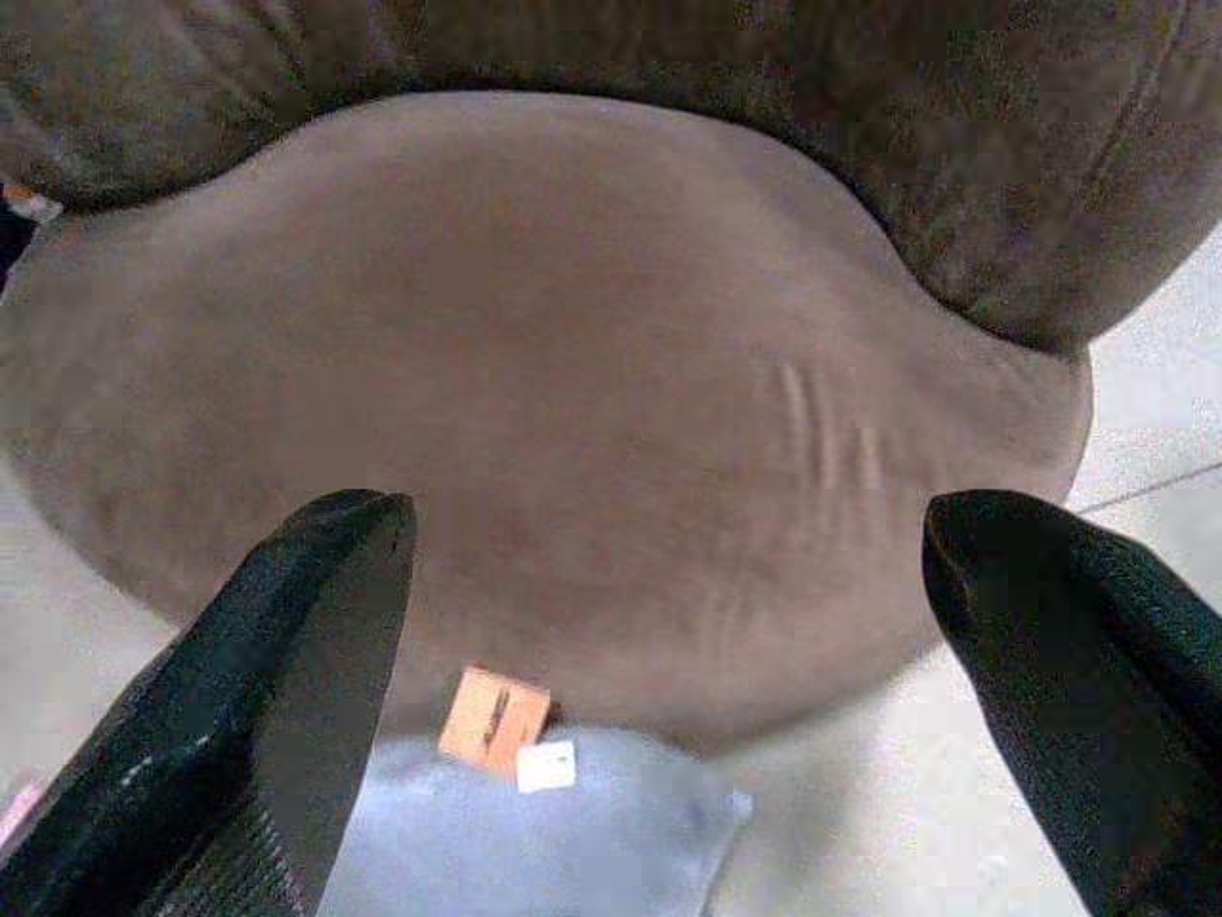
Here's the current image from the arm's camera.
the orange tag at <499, 715> distance from lens: 39.4 cm
the orange tag at <499, 715> measured width: 4.7 cm
